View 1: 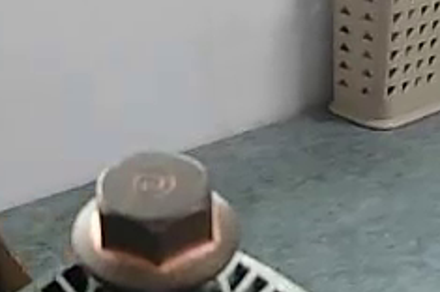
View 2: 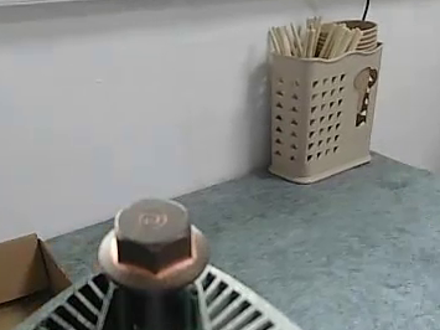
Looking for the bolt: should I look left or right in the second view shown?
left
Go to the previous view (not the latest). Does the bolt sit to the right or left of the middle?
left
